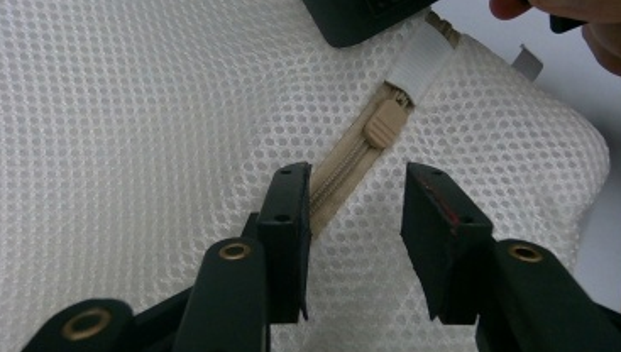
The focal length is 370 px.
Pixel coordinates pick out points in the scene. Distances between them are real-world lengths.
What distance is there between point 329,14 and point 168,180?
0.082 meters

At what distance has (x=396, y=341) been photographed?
0.378ft

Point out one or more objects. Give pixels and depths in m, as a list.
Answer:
- zipper (340, 176): 0.129 m
- slider (384, 122): 0.131 m

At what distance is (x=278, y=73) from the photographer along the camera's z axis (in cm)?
13.7

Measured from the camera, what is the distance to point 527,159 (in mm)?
132

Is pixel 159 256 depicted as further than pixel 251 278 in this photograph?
Yes

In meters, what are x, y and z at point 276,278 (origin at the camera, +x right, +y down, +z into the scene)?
(-0.007, 0.021, 0.076)

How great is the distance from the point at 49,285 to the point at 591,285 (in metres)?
0.211

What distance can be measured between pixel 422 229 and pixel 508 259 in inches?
0.90

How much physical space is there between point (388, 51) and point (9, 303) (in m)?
0.148

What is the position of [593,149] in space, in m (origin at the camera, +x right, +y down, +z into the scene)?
(0.106, -0.010, 0.133)

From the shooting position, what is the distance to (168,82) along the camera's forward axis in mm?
143

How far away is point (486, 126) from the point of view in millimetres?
135

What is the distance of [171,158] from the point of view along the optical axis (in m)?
0.140

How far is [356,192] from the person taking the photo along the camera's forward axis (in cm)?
12.3

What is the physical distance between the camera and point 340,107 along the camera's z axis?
132mm

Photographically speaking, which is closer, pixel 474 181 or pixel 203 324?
pixel 203 324
